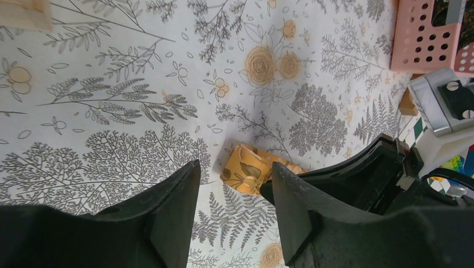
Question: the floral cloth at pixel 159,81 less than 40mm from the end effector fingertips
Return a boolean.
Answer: false

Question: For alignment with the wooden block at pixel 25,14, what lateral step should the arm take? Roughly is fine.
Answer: left 127mm

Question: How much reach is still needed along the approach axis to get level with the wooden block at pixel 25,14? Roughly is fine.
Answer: 68mm

